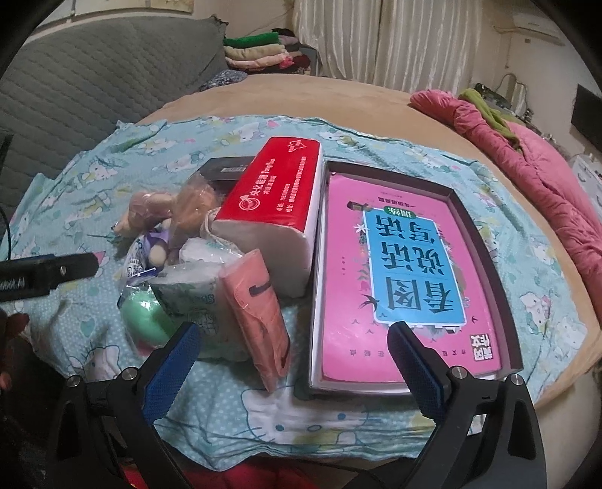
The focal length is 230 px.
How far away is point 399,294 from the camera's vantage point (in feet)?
0.718

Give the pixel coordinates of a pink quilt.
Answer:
(534, 150)

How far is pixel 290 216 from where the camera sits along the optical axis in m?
0.166

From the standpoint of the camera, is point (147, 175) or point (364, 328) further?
point (147, 175)

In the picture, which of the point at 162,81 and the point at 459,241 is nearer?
the point at 459,241

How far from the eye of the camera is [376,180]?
0.336 meters

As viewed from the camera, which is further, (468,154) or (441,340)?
(468,154)

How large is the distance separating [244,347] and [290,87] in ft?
3.853

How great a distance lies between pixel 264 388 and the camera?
0.158 m

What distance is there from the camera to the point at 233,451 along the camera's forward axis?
13.1 centimetres

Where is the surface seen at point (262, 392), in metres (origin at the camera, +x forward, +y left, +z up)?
(0.156, 0.026, -0.104)

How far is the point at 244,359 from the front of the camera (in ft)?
0.526

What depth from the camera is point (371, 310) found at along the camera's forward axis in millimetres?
206

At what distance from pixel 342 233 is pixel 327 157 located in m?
0.221

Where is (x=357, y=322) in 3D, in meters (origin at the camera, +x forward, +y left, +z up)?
(0.198, -0.054, -0.058)

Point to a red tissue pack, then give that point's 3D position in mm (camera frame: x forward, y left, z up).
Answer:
(278, 199), at (177, 14, 45)

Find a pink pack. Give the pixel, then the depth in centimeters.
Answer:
[259, 312], 13.6 centimeters

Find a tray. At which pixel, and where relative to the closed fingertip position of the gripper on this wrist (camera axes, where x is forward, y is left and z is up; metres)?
(474, 240), offset (0.130, -0.251, 0.060)

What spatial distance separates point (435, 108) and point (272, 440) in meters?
1.239

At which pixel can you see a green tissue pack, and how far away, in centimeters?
(199, 293), 13.0 centimeters

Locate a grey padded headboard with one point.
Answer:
(94, 86)

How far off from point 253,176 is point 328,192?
14.2cm

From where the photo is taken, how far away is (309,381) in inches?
5.48
